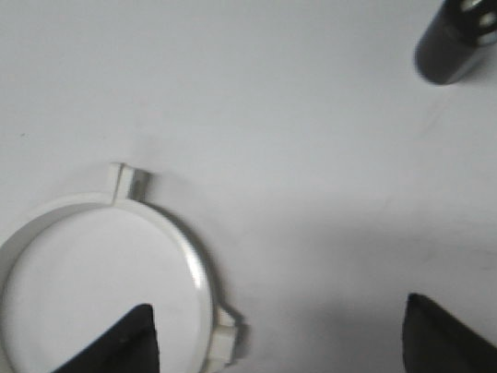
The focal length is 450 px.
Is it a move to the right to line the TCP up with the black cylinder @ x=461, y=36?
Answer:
Yes
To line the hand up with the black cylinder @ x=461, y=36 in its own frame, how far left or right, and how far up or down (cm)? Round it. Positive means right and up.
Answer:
7, 7
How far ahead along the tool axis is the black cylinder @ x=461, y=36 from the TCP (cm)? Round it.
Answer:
10
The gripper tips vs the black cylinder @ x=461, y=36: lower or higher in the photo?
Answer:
Lower
